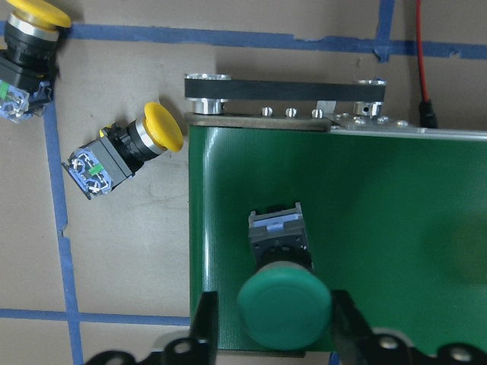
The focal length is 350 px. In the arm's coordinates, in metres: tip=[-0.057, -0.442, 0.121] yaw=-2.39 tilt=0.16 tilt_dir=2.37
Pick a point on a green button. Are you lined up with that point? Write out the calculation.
Green button: pixel (283, 302)
Going straight down, the gripper lands at: (272, 310)
Error right in the picture ≈ 0.003 m
Error up in the picture ≈ 0.015 m
Picture right, in the arm's axes = (cos(yaw), sin(yaw)) = (cos(-2.39), sin(-2.39)) = (-0.731, -0.683)
Picture up, in the arm's axes = (-sin(yaw), cos(yaw)) = (0.683, -0.731)
Move = error right * picture right + error up * picture up = 0.003 * (-0.731, -0.683) + 0.015 * (0.683, -0.731) = (0.008, -0.013) m
New position = tip + move = (-0.057, -0.442) + (0.008, -0.013) = (-0.049, -0.455) m
Distance to move = sqrt(0.008^2 + (-0.013)^2) = 0.015 m
Lined up (within 0.02 m)? 0.015 < 0.02, so yes
